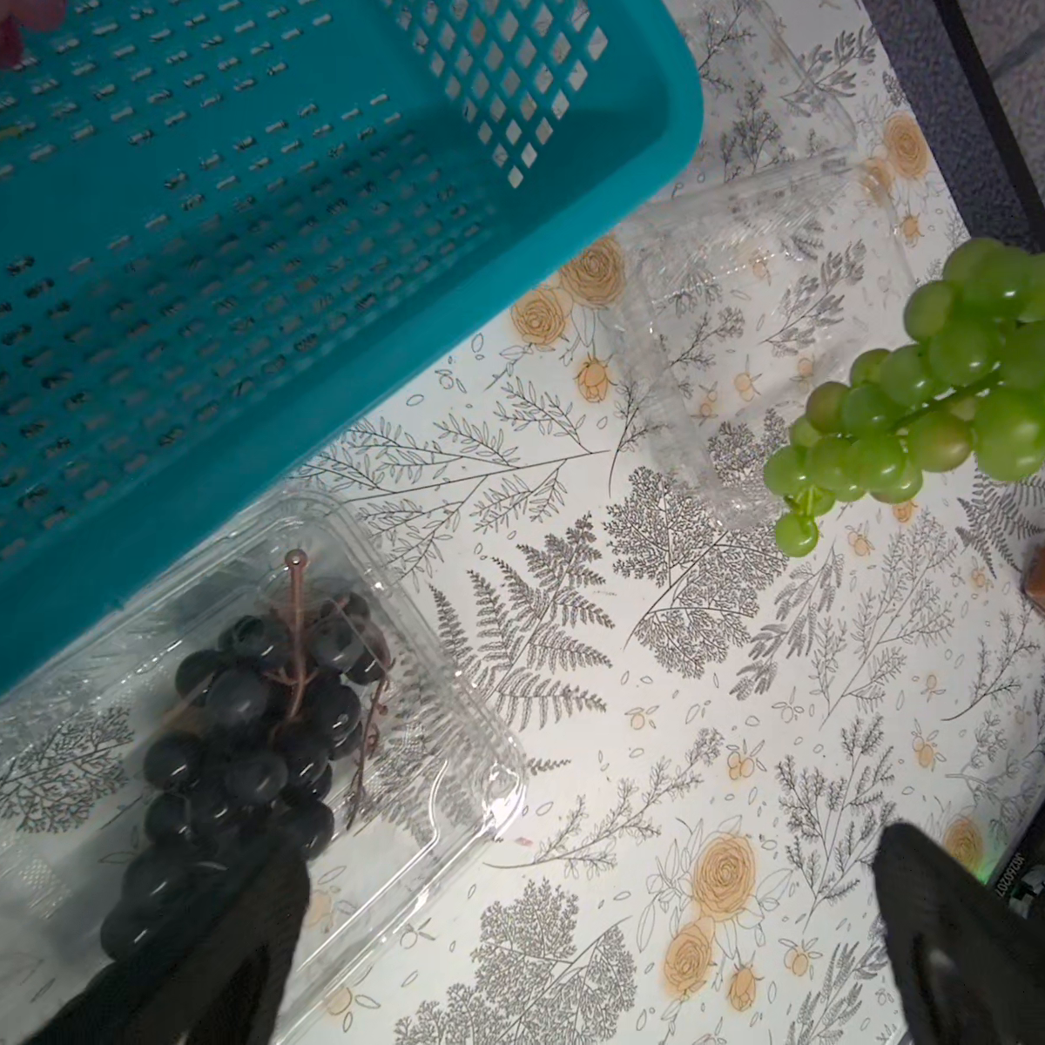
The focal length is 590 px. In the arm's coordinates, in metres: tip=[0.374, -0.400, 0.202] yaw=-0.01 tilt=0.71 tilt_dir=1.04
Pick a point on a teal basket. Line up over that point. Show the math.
Teal basket: pixel (48, 357)
Spot straight below the gripper: (423, 695)
Error right in the image: about -0.137 m
Error up in the image: about 0.120 m
Image right, in the arm's axes = (cos(yaw), sin(yaw)) = (cos(-0.01), sin(-0.01)) = (1.000, -0.010)
Image up, in the arm's axes = (-sin(yaw), cos(yaw)) = (0.010, 1.000)
Move = error right * image right + error up * image up = -0.137 * (1.000, -0.010) + 0.120 * (0.010, 1.000) = (-0.136, 0.121) m
Target = tip + move = (0.374, -0.400) + (-0.136, 0.121) = (0.238, -0.279) m
Length of the move = sqrt((-0.136)^2 + 0.121^2) = 0.182 m
Already lined up (within 0.02 m)? 0.182 >= 0.02, so no
